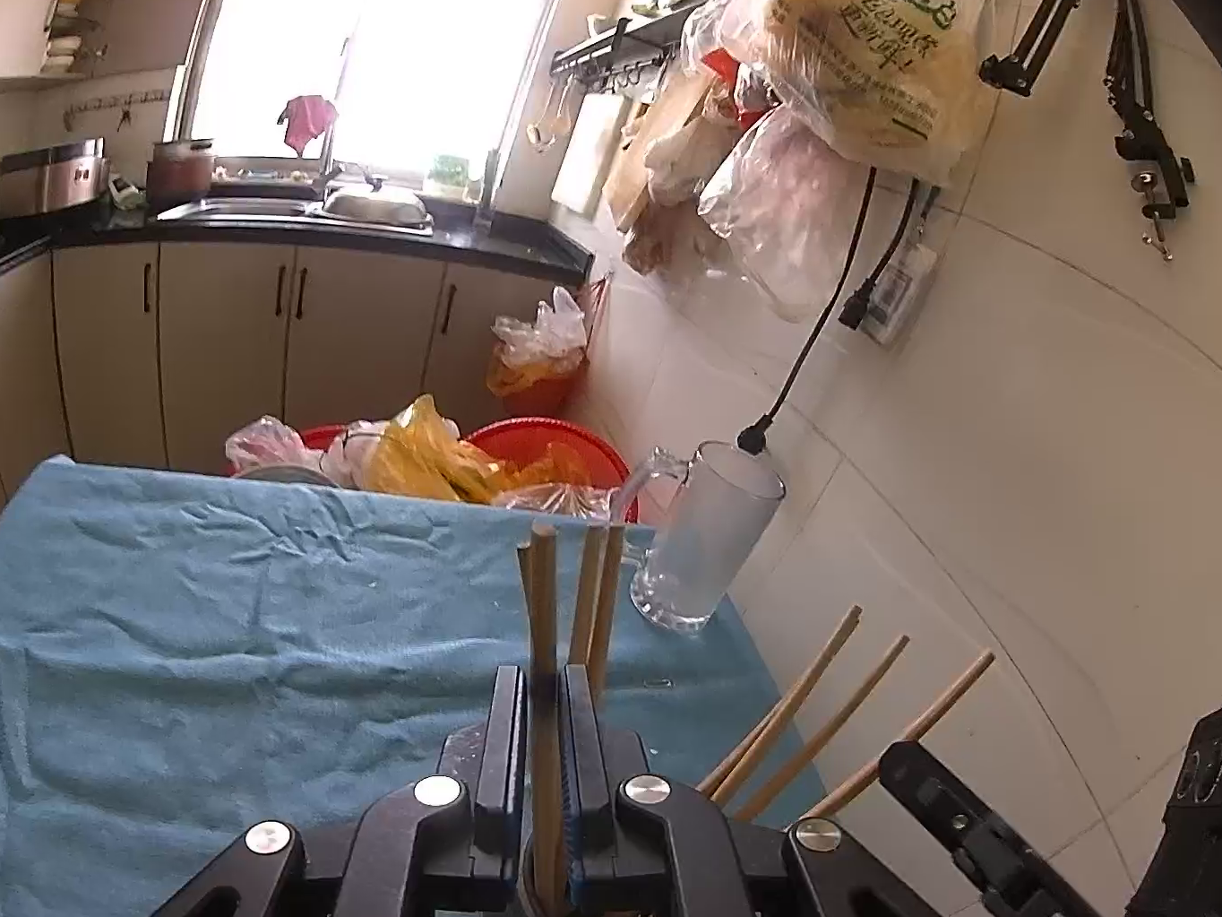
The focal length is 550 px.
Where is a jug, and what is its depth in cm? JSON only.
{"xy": [724, 506], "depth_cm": 39.9}
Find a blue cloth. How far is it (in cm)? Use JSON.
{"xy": [156, 663], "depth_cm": 28.7}
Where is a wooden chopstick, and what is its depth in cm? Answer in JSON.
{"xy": [763, 797], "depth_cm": 19.6}
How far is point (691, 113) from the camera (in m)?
0.65
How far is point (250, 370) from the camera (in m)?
1.23
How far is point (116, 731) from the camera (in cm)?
24.4
